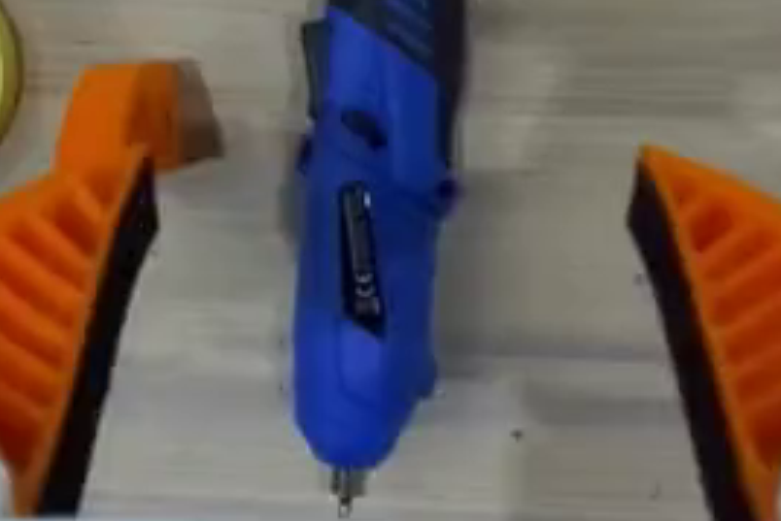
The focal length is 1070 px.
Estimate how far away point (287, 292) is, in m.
0.391
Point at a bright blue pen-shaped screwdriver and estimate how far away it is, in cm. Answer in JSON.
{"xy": [377, 208], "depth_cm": 34.6}
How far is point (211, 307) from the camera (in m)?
0.393
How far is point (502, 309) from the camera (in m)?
0.387
